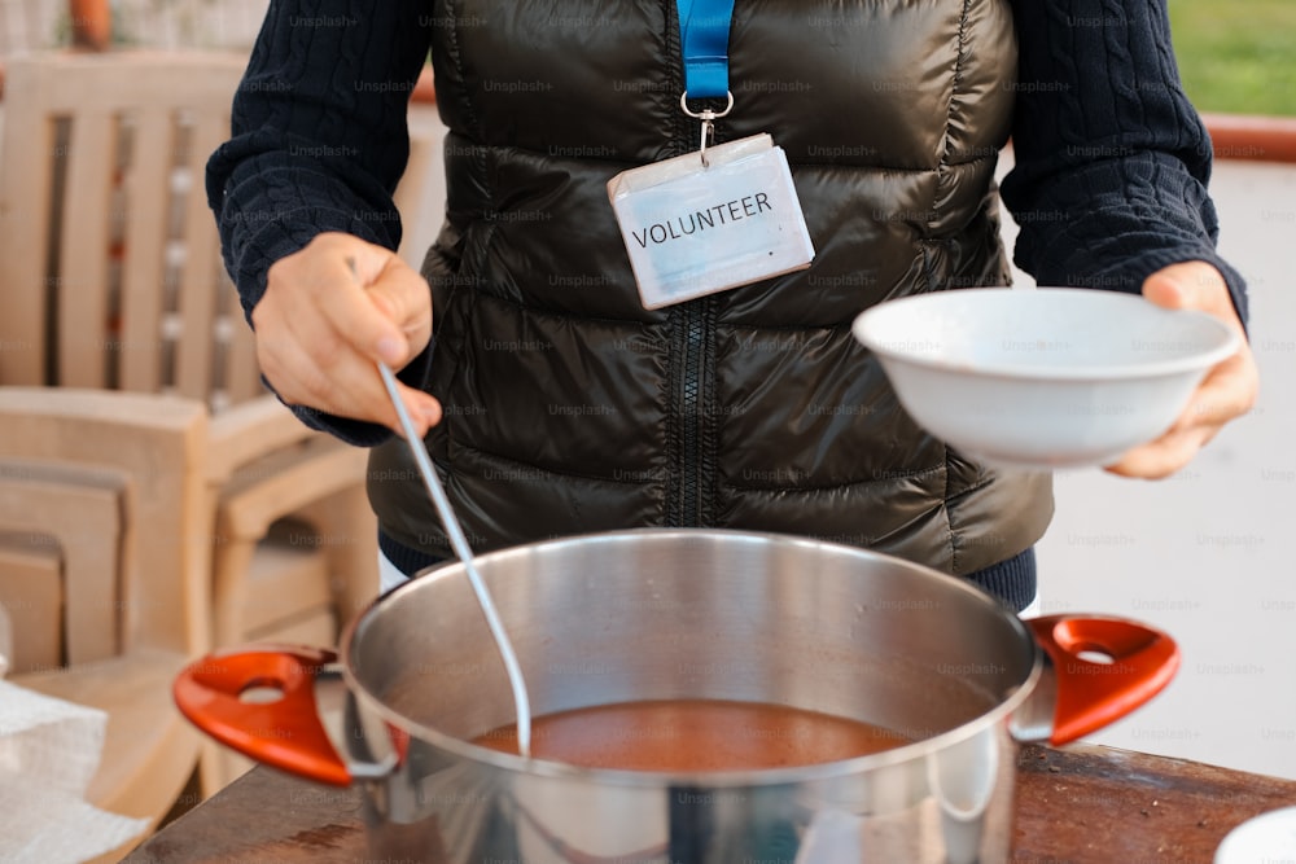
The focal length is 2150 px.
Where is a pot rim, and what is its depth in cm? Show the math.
Position in the image: (696, 777)
Endpoints: (344, 679), (1038, 679)
Apparent size = 1038 - 344 = 694 px
True size ≈ 26.4 cm
Depth = focal length · true size / apparent size = 2150 · 26.4 / 694 = 81.8 cm
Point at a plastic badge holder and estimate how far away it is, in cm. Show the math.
Position in the image: (712, 220)
Endpoints: (624, 238), (800, 202)
Apparent size = √((800 - 624)² + (238 - 202)²) = 180 px
True size ≈ 10.2 cm
Depth = focal length · true size / apparent size = 2150 · 10.2 / 180 = 121.8 cm
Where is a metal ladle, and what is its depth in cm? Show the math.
Position in the image: (468, 564)
Endpoints: (386, 365), (530, 754)
Apparent size = √((530 - 386)² + (754 - 365)²) = 415 px
True size ≈ 19.0 cm
Depth = focal length · true size / apparent size = 2150 · 19.0 / 415 = 98.4 cm
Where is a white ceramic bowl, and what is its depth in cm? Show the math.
Position in the image: (1043, 368)
Endpoints: (857, 337), (1233, 352)
Apparent size = √((1233 - 857)² + (352 - 337)²) = 376 px
True size ≈ 16.9 cm
Depth = focal length · true size / apparent size = 2150 · 16.9 / 376 = 96.6 cm
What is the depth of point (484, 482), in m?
1.314
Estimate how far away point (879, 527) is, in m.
1.288
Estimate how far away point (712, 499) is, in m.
1.271
